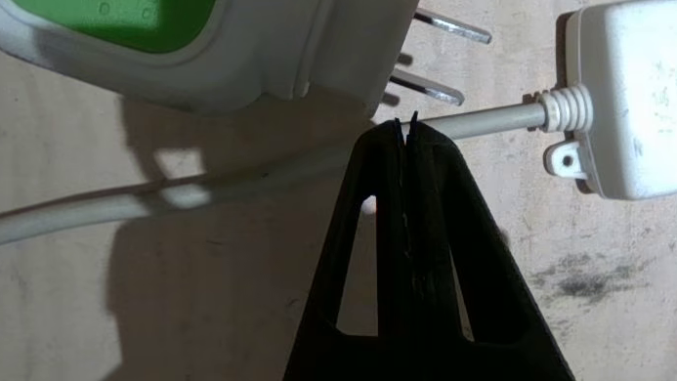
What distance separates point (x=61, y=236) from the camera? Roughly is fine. 19 centimeters
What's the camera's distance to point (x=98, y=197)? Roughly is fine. 19 centimeters
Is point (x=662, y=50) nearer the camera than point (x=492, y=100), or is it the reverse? Point (x=662, y=50)
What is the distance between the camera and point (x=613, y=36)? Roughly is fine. 16 centimeters
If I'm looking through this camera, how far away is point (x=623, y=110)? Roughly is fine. 16 centimeters
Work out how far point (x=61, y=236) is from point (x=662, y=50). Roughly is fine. 17 centimeters
